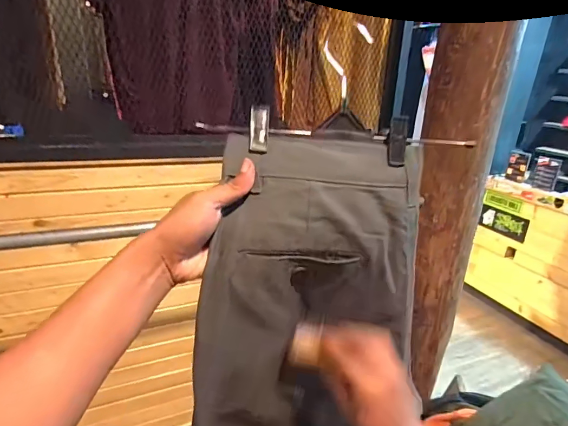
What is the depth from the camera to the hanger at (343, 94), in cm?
41.2
